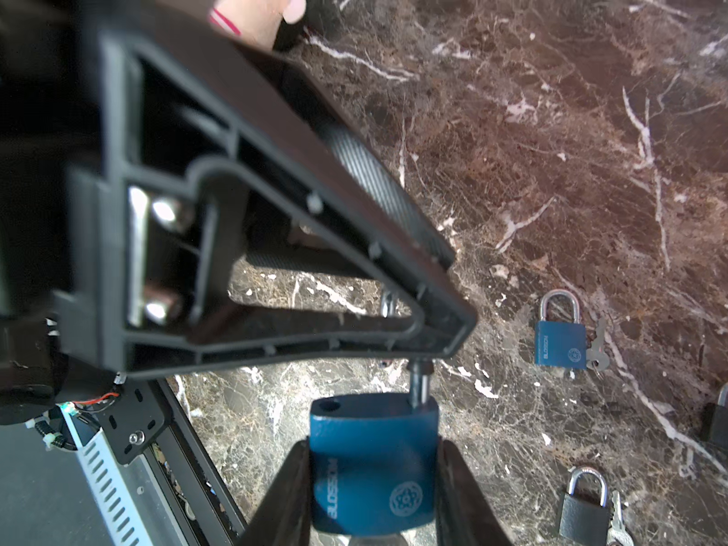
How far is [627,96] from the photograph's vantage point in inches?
11.57

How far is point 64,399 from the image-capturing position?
11.68 inches

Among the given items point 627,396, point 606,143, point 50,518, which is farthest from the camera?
point 50,518

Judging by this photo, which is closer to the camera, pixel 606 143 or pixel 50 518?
pixel 606 143

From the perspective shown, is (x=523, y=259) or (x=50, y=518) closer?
(x=523, y=259)

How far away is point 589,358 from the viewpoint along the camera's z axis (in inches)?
9.88

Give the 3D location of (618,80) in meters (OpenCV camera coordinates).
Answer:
(0.248, -0.175, 0.299)

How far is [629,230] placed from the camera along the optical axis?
26.8 cm

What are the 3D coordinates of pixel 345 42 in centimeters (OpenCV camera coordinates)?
(-2.3, -26.8, 39.0)

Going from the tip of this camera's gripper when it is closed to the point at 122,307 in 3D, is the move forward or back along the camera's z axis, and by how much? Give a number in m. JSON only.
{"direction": "back", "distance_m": 0.035}

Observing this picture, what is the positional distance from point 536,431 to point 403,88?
0.353 metres

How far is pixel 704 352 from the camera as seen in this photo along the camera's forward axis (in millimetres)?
235

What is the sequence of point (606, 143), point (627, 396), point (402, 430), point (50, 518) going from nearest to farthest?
1. point (402, 430)
2. point (627, 396)
3. point (606, 143)
4. point (50, 518)

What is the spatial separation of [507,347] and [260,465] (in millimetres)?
259

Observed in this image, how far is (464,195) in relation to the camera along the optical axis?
310 mm

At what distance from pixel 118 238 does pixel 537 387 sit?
0.296m

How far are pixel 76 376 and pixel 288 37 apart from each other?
1.364ft

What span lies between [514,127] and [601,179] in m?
0.093

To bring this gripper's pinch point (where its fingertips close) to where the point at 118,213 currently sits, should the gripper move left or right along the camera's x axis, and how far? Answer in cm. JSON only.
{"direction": "left", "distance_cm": 4.0}

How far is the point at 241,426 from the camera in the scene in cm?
31.1

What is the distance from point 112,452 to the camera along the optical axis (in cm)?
33.7

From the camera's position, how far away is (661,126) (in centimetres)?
28.1

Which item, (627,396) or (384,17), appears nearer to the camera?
(627,396)

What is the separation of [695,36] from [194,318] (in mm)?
470

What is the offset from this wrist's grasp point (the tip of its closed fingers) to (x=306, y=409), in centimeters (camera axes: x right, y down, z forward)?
(-5.7, 7.3, 20.6)

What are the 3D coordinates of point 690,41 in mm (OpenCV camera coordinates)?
(309, -205, 291)

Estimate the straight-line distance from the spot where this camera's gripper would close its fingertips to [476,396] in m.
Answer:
0.206
